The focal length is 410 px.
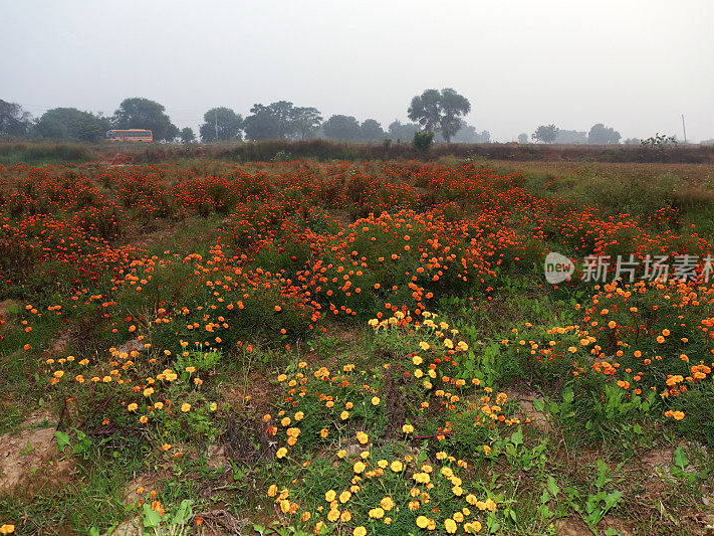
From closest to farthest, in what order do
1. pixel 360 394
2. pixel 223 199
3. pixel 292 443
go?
pixel 292 443 < pixel 360 394 < pixel 223 199

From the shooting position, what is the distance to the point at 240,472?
2856 mm

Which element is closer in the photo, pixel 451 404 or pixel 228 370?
pixel 451 404

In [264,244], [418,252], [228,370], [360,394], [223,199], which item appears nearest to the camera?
[360,394]

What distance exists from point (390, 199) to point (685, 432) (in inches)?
287

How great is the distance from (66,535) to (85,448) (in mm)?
656

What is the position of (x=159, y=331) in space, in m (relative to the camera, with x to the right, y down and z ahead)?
(-1.99, 0.64, 4.13)

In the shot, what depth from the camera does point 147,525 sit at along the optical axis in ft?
7.82

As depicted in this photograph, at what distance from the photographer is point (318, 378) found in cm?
355

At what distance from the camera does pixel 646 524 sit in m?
2.55

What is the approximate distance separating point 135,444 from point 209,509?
88 centimetres

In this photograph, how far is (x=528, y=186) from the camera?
11.7m

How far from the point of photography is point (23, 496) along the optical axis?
2756mm

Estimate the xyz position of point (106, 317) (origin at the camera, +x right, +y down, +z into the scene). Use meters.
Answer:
(-2.86, 0.56, 4.70)

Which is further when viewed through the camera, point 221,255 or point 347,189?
point 347,189

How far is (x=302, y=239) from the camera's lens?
6450 millimetres

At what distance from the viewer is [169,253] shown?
7.31 m

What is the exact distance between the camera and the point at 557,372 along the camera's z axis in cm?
366

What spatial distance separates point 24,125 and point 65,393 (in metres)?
87.3

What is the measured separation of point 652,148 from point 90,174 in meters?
32.4

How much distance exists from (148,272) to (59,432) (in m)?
2.18

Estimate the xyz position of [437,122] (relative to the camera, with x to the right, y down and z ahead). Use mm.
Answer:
(14564, -26328, 73075)

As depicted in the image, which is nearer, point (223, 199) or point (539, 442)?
point (539, 442)
